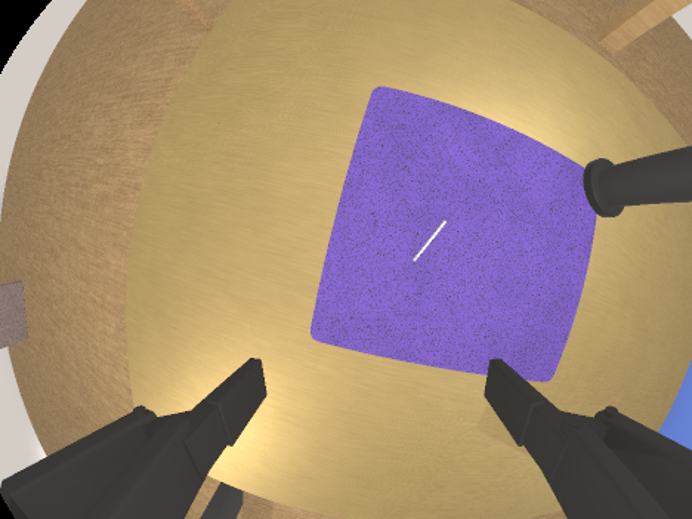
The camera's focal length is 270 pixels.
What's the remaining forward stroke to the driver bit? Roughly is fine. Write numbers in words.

Twenty centimetres

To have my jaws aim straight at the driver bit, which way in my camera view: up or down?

Up

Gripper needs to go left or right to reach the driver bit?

Right

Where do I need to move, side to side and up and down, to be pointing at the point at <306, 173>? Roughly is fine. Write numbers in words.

Eight centimetres left; fourteen centimetres up

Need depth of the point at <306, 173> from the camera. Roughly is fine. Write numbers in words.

Twenty-eight centimetres

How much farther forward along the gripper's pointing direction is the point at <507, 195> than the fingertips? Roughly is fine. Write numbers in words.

Twenty-one centimetres

